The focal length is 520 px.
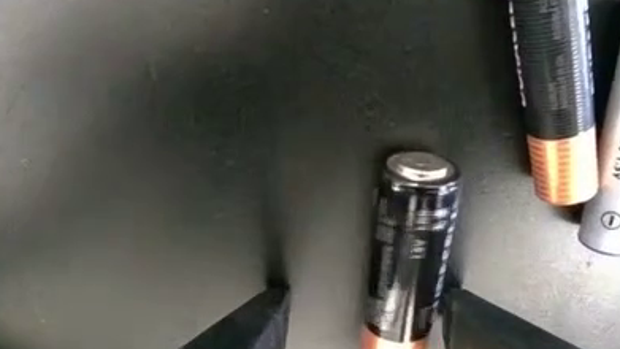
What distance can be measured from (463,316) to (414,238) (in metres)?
0.016

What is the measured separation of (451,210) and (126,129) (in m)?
0.059

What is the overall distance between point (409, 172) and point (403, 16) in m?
0.025

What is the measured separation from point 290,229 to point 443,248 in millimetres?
30

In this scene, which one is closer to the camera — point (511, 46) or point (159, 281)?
point (511, 46)

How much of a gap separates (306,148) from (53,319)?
72mm

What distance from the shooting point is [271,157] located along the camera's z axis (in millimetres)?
96

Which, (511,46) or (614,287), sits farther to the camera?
(614,287)

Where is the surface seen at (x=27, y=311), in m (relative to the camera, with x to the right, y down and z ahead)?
(-0.064, 0.031, 0.114)

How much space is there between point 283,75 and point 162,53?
0.066ft

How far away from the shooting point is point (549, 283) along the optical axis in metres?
0.111

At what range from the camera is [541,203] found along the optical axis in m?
0.102

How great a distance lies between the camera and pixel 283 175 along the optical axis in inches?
3.83

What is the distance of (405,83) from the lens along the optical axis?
0.089 meters

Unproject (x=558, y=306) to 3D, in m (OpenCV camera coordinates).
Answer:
(0.058, 0.031, 0.116)

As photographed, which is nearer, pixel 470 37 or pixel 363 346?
pixel 470 37

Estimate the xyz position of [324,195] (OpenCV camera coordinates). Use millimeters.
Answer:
(3, 4, 100)

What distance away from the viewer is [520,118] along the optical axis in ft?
0.306

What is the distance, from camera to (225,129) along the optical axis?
0.092m

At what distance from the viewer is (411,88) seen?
90 millimetres

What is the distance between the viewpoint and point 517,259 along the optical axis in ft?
0.358
